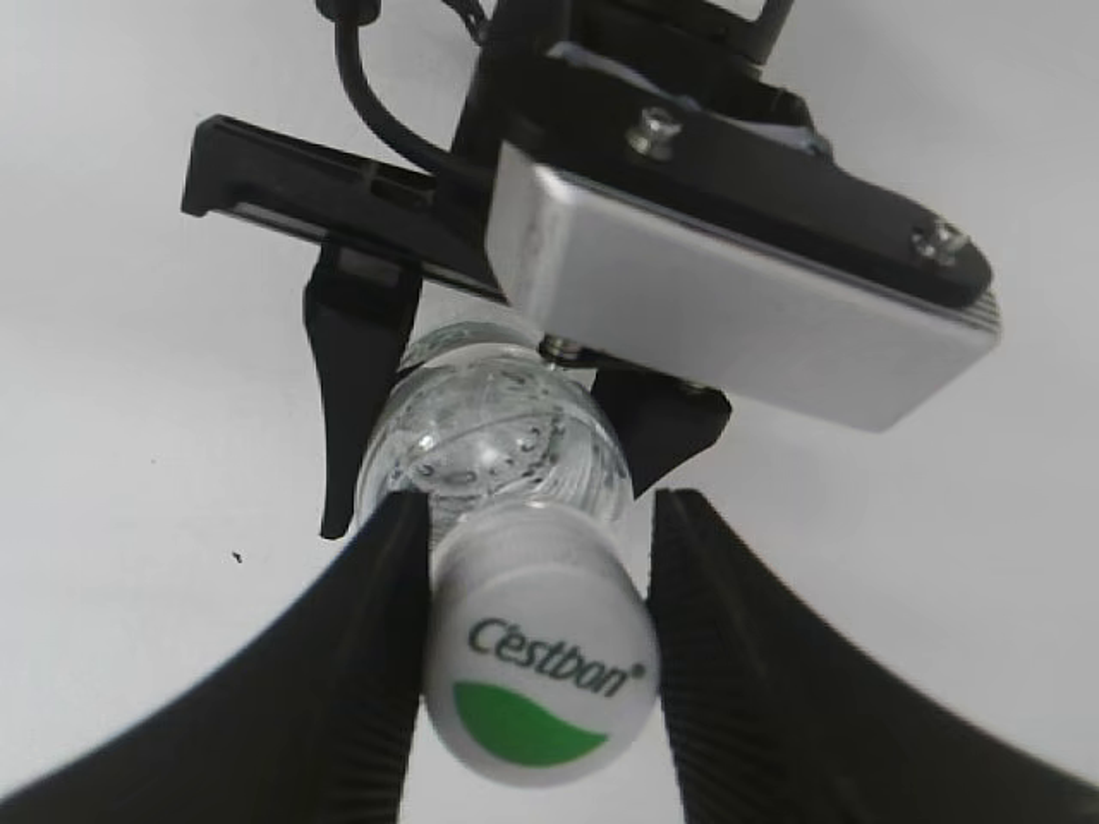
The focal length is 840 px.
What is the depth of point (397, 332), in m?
0.181
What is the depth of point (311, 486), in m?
0.273
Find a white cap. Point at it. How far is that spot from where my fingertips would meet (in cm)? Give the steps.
Where the fingertips would meet: pixel (545, 557), depth ~ 12.1 cm
White cap: pixel (543, 656), depth ~ 10.6 cm
Ahead = object depth - fingertip depth = 10.6 - 12.1 = -1.5 cm
Right of the fingertips ~ 0.0 cm
Down from the fingertips ~ 0.9 cm
Total distance = sqrt(ahead**2 + right**2 + down**2) = sqrt((-1.5)**2 + 0.0**2 + 0.9**2) = 1.7 cm
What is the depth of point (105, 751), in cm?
6.5
